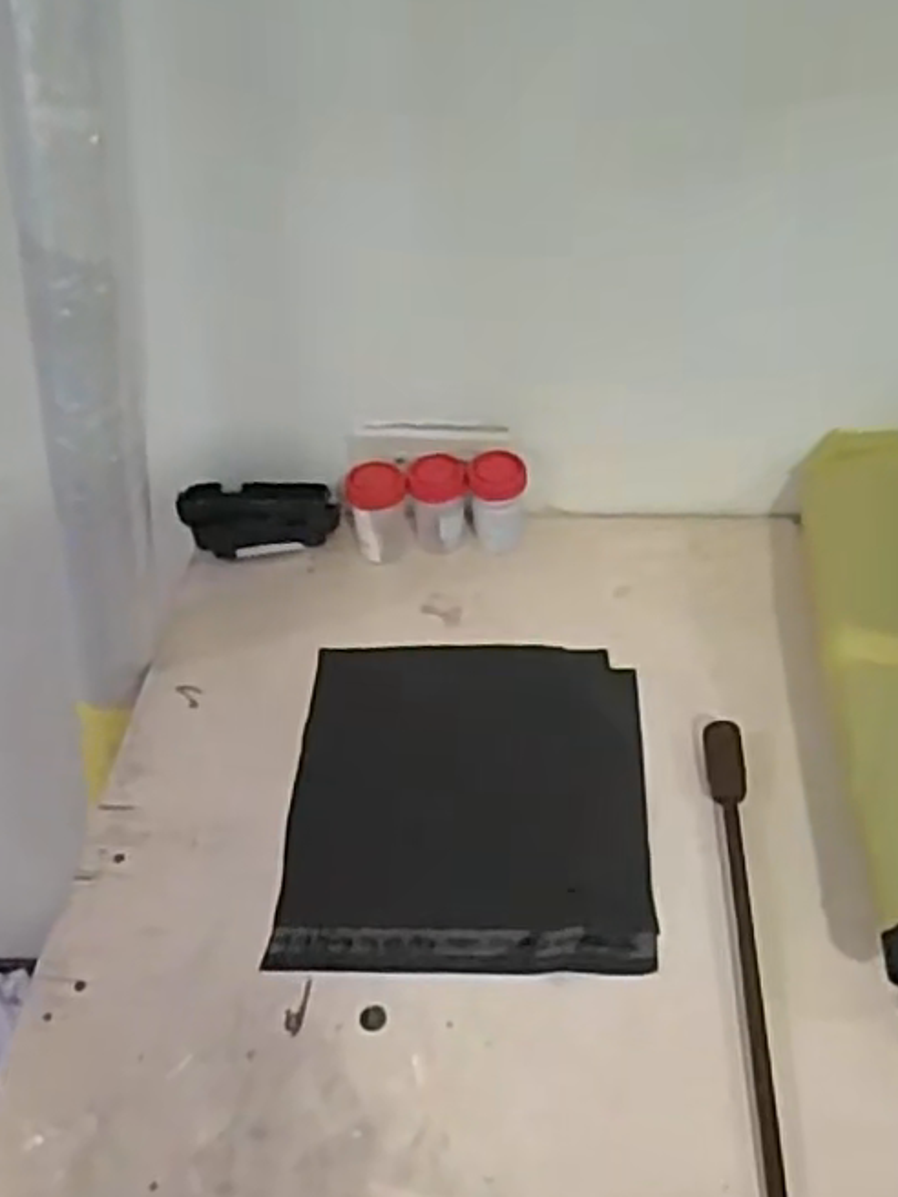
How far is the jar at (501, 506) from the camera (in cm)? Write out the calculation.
Edge pixels: (497, 449), (497, 551)
Physical size ≈ 7.6 cm
Apparent size = 551 - 449 = 102 px
Focal length ≈ 1100 px
Depth = focal length × physical size / apparent size = 1100 × 7.6 / 102 = 82.0 cm
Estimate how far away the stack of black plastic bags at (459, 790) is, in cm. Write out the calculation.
Edge pixels: (287, 815), (648, 815)
Physical size ≈ 22.2 cm
Apparent size = 648 - 287 = 361 px
Depth = focal length × physical size / apparent size = 1100 × 22.2 / 361 = 67.6 cm
